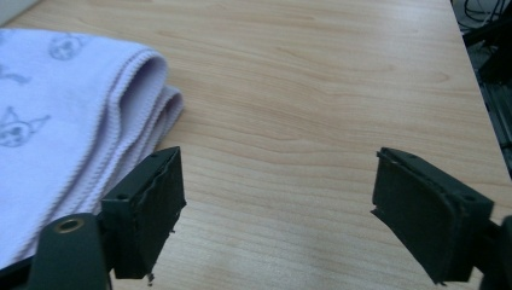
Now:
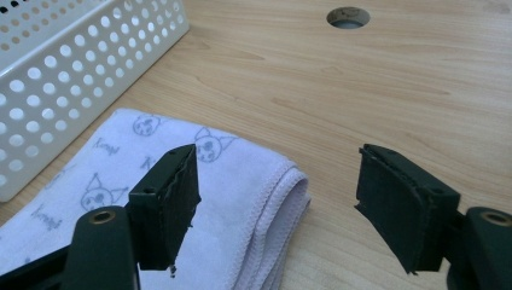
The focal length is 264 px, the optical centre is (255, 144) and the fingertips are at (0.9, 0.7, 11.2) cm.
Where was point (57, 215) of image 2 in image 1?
out of view
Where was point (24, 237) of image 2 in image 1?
out of view
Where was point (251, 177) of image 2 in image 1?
[107, 60]
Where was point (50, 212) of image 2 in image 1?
out of view
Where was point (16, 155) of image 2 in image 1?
out of view
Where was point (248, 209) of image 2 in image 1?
[101, 85]
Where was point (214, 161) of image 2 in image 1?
[73, 57]
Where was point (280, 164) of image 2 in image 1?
[136, 47]
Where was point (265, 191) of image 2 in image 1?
[118, 67]
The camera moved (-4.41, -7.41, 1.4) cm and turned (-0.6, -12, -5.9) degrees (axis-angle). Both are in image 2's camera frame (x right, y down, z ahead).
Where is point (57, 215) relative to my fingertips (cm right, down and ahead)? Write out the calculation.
Match in image 1: out of view, so can't triangulate
Depth ≈ 16.4 cm
Right of the camera ≈ -12.5 cm
Down from the camera ≈ 4.5 cm
Offset = (right, down, depth) - fingertips = (-12.5, 4.5, 16.4) - (0.9, 0.7, 11.2) = (-13.4, 3.8, 5.2) cm
Would closing now pinch that exact spot? no
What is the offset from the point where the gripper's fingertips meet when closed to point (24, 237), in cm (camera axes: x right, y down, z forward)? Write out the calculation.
Match in image 1: out of view, so can't triangulate
Depth ≈ 15.9 cm
Right of the camera ≈ -14.1 cm
Down from the camera ≈ 5.7 cm
Offset = (right, down, depth) - fingertips = (-14.1, 5.7, 15.9) - (0.9, 0.7, 11.2) = (-15.0, 5.0, 4.7) cm
Would closing now pinch that exact spot? no
